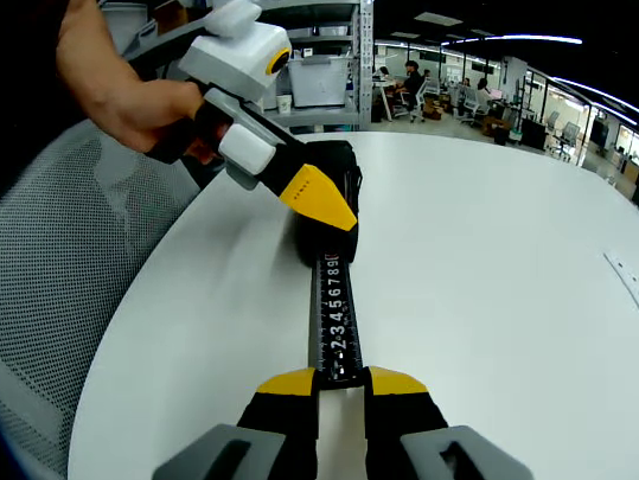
Question: Compare the depth of the spot at (255, 296) and the spot at (493, 363); which is closer to the camera? Reply in plain English.
Answer: Going with the spot at (493, 363).

Question: Compare the depth of the spot at (376, 72) and the spot at (157, 378); which is closer to the camera? Reply in plain English.
Answer: Going with the spot at (157, 378).

Question: Compare the depth of the spot at (515, 216) and the spot at (481, 345); which is closer to the camera? Reply in plain English.
Answer: Going with the spot at (481, 345).

Question: Estimate the distance from the camera to the spot at (334, 415). Reply in plain English.
Answer: It's 11.0 centimeters away.

Question: how far apart the spot at (334, 415) and the spot at (515, 216)
Reply in plain English.
Answer: Roughly 29.8 centimeters.

Question: I'd like to know the distance between the spot at (255, 296) and the spot at (481, 345). Reply in plain English.
Answer: Just about 16.5 centimeters.

